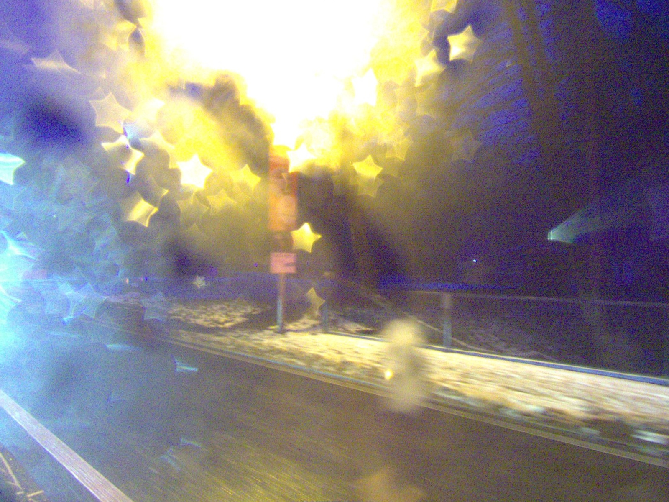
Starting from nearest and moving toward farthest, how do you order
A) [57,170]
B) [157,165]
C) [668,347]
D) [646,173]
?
[668,347] → [646,173] → [57,170] → [157,165]

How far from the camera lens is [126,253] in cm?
5383

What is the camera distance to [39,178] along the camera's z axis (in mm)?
37144

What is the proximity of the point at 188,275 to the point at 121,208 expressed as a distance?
33031 mm

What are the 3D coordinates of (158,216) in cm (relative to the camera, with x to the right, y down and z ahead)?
(-3203, -600, 7559)

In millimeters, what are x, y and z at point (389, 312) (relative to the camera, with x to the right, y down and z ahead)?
(1548, 1692, 11765)

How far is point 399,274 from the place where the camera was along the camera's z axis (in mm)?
38688

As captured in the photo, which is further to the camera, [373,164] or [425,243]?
[425,243]

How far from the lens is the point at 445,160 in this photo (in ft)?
64.0

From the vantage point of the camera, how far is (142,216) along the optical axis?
71839 millimetres

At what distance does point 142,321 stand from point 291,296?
9.45m

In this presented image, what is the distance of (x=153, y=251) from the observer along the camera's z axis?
45876mm

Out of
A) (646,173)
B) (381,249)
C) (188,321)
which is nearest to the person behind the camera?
(188,321)

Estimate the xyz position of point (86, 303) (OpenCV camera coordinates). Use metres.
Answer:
(-9.11, 1.89, 15.29)

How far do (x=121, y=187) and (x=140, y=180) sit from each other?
15.4 feet

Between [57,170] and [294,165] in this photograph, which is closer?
[294,165]

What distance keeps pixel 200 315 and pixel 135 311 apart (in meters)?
3.04

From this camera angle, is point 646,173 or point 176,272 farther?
point 176,272

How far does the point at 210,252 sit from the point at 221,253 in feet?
6.95

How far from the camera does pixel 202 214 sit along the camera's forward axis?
174 ft

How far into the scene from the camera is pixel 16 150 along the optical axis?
1304 inches

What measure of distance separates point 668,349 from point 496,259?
80.2 ft

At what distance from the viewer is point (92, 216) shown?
7372 centimetres
